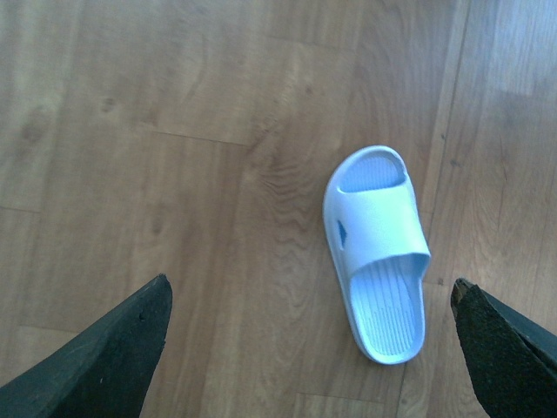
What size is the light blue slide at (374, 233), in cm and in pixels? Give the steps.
Real size ≈ 23.7 cm
Endpoints: (354, 154), (407, 359)
Apparent size = √((407 − 354)² + (359 − 154)²) = 212 px
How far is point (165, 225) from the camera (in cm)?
39.2
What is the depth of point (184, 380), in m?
0.395
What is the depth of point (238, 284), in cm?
39.8
